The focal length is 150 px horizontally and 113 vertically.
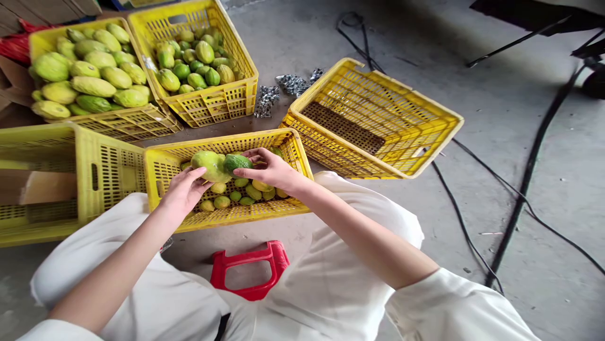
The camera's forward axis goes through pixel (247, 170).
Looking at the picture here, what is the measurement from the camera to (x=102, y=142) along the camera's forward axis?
50.3 centimetres

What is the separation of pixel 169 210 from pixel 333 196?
249mm

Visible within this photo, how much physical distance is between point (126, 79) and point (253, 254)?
891 mm

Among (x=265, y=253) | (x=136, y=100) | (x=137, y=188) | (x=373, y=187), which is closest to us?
(x=136, y=100)

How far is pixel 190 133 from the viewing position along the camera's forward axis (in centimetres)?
73.4

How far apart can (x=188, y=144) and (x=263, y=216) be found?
0.367 meters

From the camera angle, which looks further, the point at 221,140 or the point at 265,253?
the point at 265,253

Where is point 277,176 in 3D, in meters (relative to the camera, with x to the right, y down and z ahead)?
(0.043, 0.011, 0.208)

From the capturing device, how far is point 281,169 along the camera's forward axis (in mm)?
216

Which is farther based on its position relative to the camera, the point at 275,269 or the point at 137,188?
the point at 137,188

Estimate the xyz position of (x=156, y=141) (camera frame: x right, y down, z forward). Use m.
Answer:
(-0.462, -0.199, 0.743)

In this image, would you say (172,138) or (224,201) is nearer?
(224,201)

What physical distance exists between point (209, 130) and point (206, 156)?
1.736 ft

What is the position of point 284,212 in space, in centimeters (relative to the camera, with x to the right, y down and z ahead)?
(11.1, 16.4, 43.7)

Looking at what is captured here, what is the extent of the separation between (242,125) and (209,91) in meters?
0.264

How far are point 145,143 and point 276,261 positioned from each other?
0.907m

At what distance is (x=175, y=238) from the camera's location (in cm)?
68.8

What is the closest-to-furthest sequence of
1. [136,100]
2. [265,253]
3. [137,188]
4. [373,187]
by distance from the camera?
1. [136,100]
2. [265,253]
3. [137,188]
4. [373,187]

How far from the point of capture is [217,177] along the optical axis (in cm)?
27.3

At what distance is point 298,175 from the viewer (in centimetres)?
21.3

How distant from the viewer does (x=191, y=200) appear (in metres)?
0.273

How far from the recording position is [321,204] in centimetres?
19.8

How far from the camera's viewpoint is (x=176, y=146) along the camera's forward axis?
460mm
